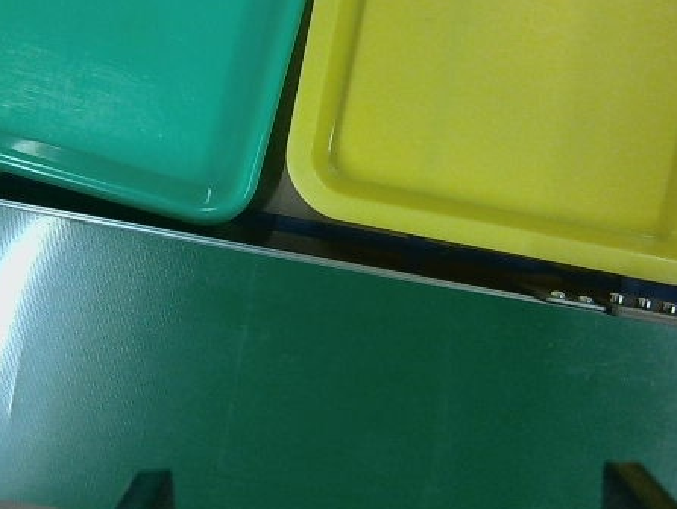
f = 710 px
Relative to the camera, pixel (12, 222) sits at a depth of 35.1 cm.
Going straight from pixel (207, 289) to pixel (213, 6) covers 16.9 cm.
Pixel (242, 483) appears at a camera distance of 36.7 cm.
